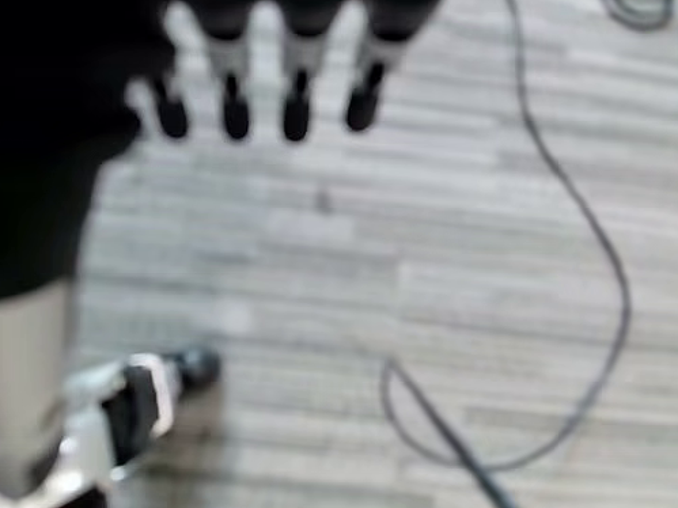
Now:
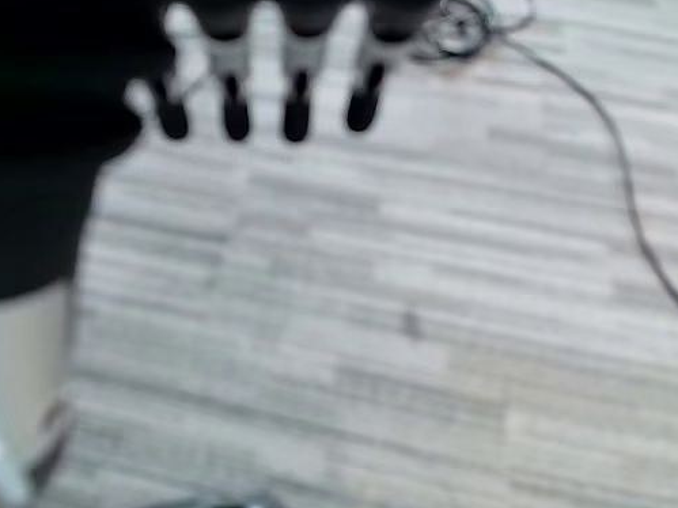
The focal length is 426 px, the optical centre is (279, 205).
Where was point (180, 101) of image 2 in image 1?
on the gripper
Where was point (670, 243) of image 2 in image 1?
[551, 115]
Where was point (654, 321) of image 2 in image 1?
[528, 182]
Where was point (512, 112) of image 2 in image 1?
out of view
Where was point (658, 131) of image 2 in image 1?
[555, 8]
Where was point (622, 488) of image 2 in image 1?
[489, 314]
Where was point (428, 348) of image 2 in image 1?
[337, 220]
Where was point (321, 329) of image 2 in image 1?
[244, 212]
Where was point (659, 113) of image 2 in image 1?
out of view
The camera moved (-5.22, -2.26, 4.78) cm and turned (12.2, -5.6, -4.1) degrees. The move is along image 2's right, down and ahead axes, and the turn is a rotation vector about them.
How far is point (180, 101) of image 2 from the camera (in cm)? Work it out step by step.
In image 1: it moves with the camera, so can't triangulate
Estimated depth: about 14.3 cm
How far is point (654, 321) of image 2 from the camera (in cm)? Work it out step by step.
In image 1: (528, 182)
Lens distortion: small
Corrected for the turn = (528, 182) rotated by (-12.2, 5.6, 4.1) degrees = (590, 296)
Shift in x = 590 - 654 = -64 px
Pixels from centre = 590 - 279 = 311 px
Depth = (focal length * move right - pixels from centre * move ahead) / shift = (426 * (-5.22) - 311 * 4.78) / (-64) = (-2223.72 - 1486.58) / (-64) = -3710.3 / (-64) = 58.0 cm
